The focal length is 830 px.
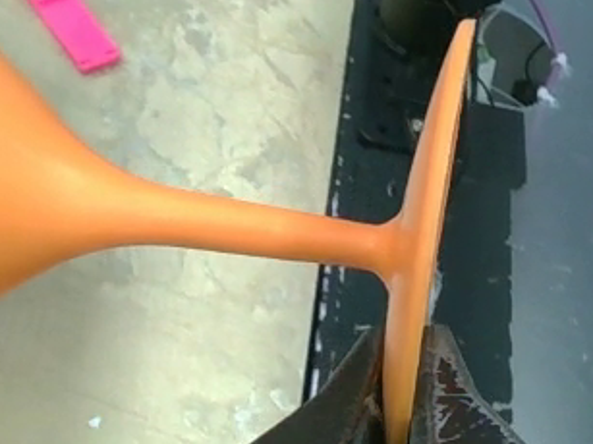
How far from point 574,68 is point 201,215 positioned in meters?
0.510

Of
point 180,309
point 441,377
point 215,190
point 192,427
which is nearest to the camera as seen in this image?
point 441,377

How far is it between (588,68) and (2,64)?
522 mm

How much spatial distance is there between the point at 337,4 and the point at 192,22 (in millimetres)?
101

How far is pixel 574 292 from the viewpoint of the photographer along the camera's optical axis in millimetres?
488

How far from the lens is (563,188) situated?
0.526 metres

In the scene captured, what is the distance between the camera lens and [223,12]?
1.855 ft

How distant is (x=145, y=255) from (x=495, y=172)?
21.8cm

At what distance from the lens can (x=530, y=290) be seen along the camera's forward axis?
0.485 metres

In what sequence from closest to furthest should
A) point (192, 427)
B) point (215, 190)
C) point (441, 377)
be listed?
1. point (441, 377)
2. point (192, 427)
3. point (215, 190)

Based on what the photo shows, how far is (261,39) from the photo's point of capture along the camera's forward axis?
55.9cm

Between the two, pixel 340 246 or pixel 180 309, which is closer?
pixel 340 246

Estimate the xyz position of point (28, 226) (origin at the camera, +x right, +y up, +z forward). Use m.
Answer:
(-0.038, -0.001, 0.131)

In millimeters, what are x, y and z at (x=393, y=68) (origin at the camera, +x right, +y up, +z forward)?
(65, 102, 548)

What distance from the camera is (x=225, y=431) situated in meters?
0.431

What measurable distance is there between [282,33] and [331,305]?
200 mm

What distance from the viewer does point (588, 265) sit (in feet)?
1.636

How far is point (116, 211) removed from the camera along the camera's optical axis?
13.4 cm

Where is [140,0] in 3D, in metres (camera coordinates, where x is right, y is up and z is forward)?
(-0.098, 0.143, 0.559)

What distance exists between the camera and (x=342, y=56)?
0.564 m

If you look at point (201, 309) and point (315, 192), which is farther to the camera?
point (315, 192)

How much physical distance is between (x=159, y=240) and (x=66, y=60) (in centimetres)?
42.0
